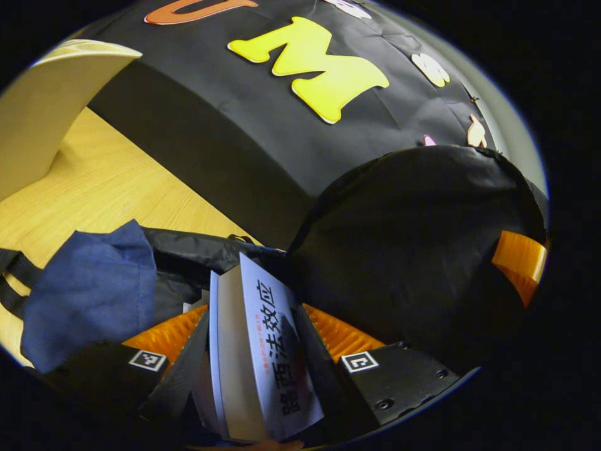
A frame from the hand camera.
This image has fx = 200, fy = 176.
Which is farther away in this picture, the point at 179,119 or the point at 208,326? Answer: point at 179,119
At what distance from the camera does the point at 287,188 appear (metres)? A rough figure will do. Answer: 0.45
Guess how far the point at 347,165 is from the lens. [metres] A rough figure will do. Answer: 0.46
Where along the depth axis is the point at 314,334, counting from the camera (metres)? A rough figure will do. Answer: 0.10
